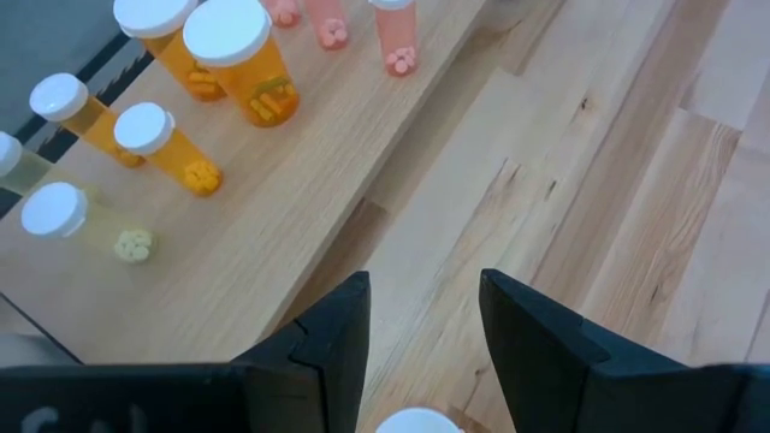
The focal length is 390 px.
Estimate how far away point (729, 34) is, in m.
0.304
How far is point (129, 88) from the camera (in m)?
0.286
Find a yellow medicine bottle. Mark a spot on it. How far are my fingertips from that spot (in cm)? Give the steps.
Where the fingertips would meet: pixel (425, 288), depth ~ 11.0 cm
Yellow medicine bottle: pixel (148, 134), depth ~ 19.1 cm
Forward = object depth - fingertip depth = 19.1 - 11.0 = 8.1 cm
Right of the fingertips ~ -12.9 cm
Down from the fingertips ~ -6.2 cm
Total distance = sqrt(forward**2 + right**2 + down**2) = sqrt(8.1**2 + (-12.9)**2 + (-6.2)**2) = 16.4 cm
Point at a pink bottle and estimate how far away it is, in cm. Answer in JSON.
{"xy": [391, 43], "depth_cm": 24.2}
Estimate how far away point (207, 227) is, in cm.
23.9
